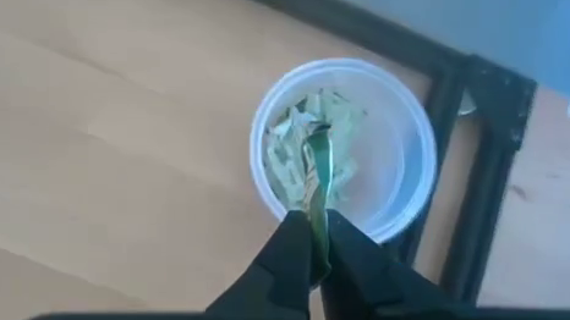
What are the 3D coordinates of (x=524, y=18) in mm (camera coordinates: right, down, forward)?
(801, -474, 1376)

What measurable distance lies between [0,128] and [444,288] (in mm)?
340

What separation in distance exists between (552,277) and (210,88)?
1.032 ft

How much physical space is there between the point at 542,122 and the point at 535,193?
62mm

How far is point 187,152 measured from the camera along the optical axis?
11.34 inches

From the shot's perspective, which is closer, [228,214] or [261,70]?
[228,214]

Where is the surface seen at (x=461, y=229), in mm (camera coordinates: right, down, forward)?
(134, 53, 308)

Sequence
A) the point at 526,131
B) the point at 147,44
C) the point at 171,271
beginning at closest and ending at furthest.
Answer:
the point at 171,271 → the point at 147,44 → the point at 526,131

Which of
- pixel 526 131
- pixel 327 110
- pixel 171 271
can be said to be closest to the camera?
pixel 327 110

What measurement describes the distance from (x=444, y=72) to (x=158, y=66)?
222 mm

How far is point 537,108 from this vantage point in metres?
0.35

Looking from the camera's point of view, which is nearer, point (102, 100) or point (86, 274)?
point (86, 274)

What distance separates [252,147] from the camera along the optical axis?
0.701 ft

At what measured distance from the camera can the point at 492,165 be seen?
0.31 metres

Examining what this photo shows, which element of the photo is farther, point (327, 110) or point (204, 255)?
point (204, 255)

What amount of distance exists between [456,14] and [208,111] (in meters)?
1.27

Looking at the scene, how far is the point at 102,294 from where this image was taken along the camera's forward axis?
261 mm

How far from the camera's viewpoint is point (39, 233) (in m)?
0.26

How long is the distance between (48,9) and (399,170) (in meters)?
0.28

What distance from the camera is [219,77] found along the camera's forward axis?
0.30 m

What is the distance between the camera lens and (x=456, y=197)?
0.32 metres

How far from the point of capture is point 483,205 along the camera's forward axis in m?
0.31

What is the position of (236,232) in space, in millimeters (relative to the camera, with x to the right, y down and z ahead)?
(-35, 53, 285)
